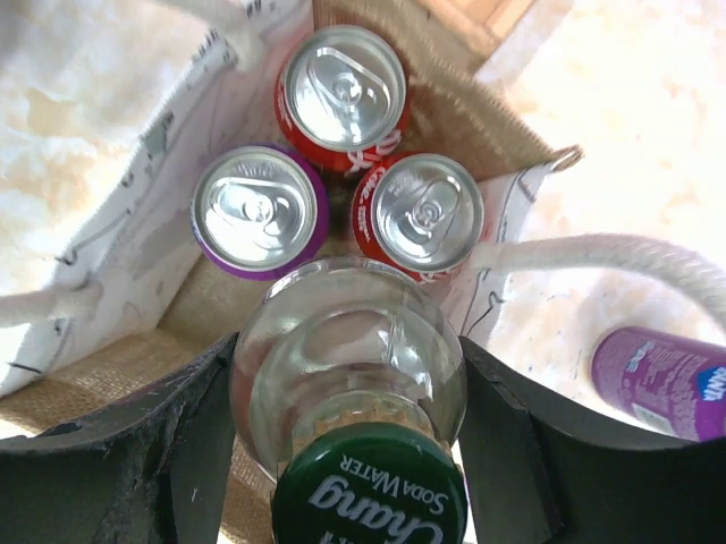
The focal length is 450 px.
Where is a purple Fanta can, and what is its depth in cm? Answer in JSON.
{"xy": [664, 379], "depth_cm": 26.9}
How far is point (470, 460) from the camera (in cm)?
11.1
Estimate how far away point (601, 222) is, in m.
0.34
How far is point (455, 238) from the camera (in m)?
0.21
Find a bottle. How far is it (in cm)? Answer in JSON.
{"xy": [348, 379], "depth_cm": 9.7}
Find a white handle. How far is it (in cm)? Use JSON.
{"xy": [678, 266], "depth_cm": 10.9}
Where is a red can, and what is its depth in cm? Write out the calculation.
Location: (342, 90)
Edge pixels: (295, 53), (396, 146)
Apparent size = √((396 − 295)² + (146 − 53)²) = 137 px
True size ≈ 6.0 cm
Distance from the camera = focal length × true size ÷ apparent size = 450 × 6.0 ÷ 137 = 19.7 cm
